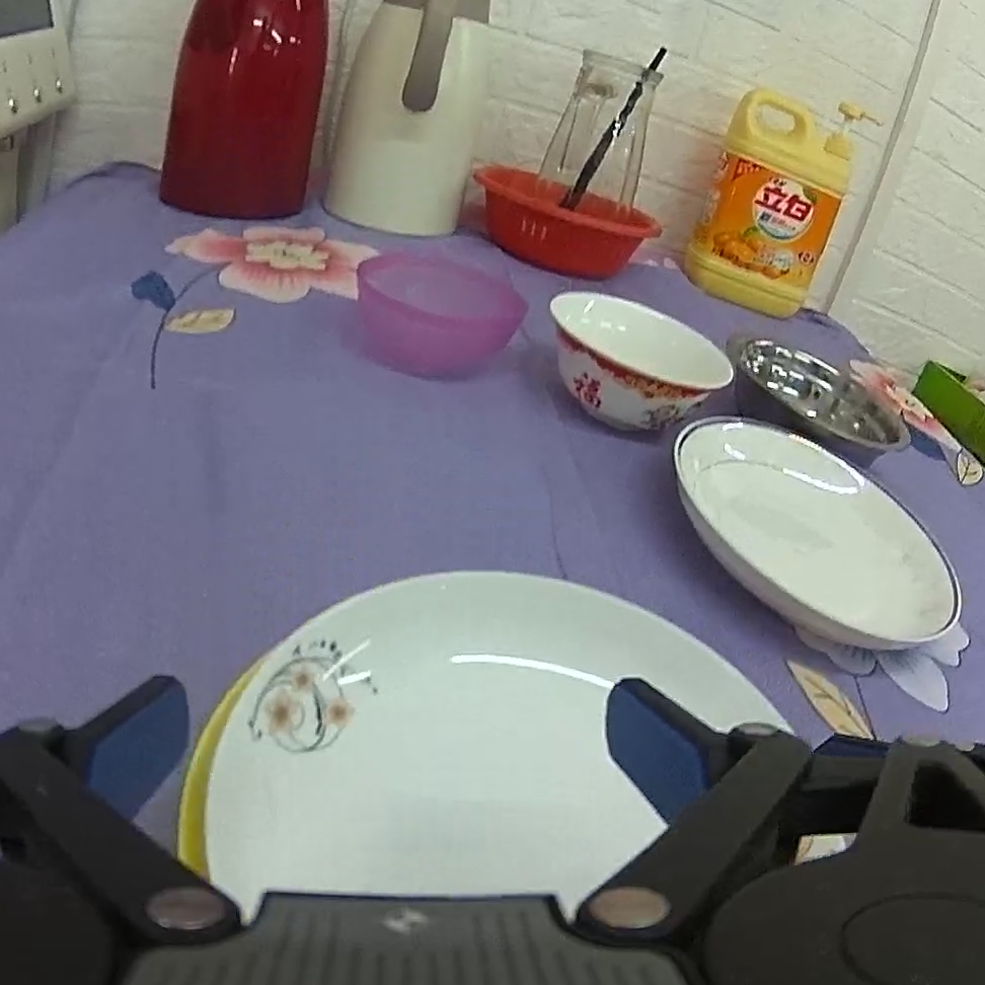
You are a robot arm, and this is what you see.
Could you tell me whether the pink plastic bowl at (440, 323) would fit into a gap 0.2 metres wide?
yes
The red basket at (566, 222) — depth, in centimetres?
approximately 61.4 centimetres
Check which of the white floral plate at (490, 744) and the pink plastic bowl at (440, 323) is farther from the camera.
the pink plastic bowl
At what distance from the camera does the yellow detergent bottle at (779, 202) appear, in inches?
approximately 26.7 inches
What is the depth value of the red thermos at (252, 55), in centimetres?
approximately 53.9 centimetres
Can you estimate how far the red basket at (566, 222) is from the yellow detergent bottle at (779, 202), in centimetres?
approximately 26.6 centimetres
